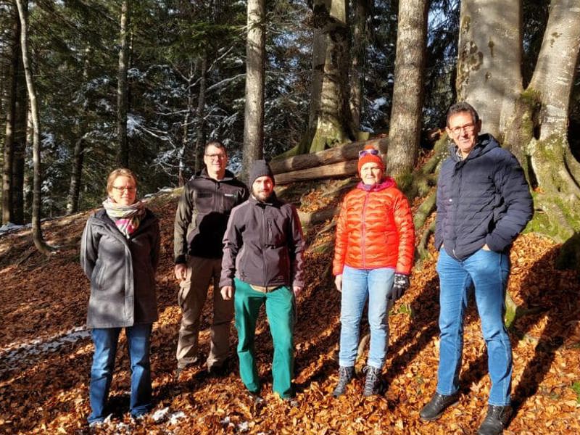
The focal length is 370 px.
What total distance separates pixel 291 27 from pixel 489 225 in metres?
12.3

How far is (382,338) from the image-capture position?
3389 mm

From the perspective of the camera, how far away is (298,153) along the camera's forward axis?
31.3ft

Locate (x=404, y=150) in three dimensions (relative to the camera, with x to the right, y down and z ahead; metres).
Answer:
(1.97, -1.15, 6.27)

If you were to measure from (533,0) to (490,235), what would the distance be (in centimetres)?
1120

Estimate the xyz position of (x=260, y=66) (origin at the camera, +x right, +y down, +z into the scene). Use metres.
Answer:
(-0.63, -3.37, 8.37)

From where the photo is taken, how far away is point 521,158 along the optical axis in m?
5.19

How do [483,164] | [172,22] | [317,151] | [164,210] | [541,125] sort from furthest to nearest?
[172,22] > [164,210] > [317,151] > [541,125] > [483,164]

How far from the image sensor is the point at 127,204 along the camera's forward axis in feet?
11.5

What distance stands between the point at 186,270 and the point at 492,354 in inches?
118

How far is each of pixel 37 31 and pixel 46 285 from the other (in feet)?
28.5

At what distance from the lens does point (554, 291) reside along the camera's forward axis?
3.95 meters

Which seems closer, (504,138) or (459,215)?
(459,215)

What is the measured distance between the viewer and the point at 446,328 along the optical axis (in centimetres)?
306

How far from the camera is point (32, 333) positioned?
6.24 meters

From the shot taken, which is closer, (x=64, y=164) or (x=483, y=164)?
(x=483, y=164)

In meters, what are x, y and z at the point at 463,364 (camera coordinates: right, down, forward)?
(1.75, 1.48, 3.65)

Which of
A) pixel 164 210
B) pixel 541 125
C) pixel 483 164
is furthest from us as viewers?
pixel 164 210

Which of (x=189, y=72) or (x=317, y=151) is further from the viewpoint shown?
(x=189, y=72)

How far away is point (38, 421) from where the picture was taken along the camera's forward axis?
3748mm

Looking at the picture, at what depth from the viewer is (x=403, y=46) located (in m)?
6.23

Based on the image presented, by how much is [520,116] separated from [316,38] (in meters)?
5.99

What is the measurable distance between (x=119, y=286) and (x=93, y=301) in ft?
0.80
